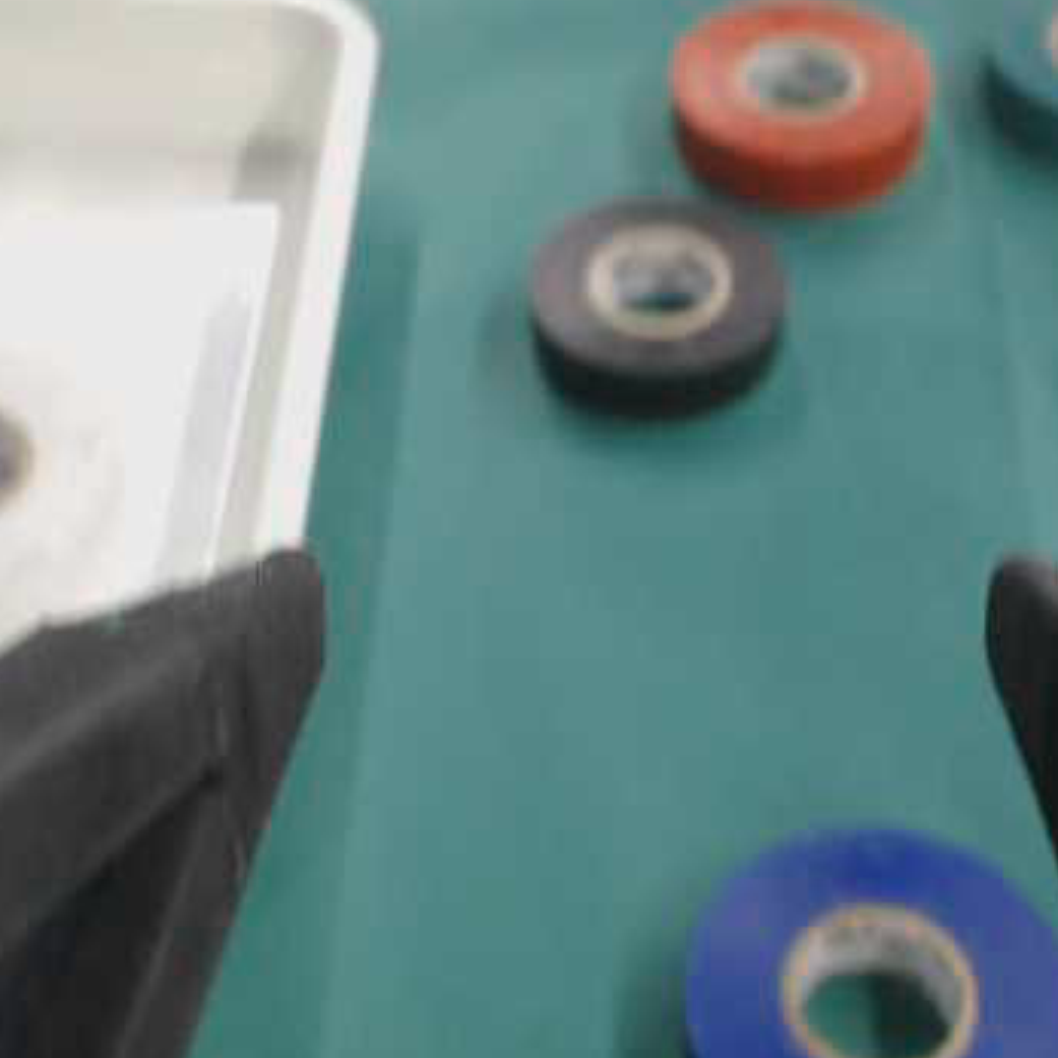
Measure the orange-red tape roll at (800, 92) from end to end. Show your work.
Real size ≈ 7.1 cm
Edges: (675, 103), (928, 103)
Size in the image = 928 - 675 = 253 px
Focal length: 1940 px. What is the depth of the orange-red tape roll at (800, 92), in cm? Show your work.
Depth = focal length * real size / size in the image = 1940 * 7.1 / 253 = 54.4 cm
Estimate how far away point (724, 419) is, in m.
0.492
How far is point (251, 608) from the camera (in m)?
0.144
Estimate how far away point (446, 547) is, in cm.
46.3
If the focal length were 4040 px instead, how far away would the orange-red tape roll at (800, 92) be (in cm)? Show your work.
Depth = focal length * real size / size in the image = 4040 * 7.1 / 253 = 113.4 cm
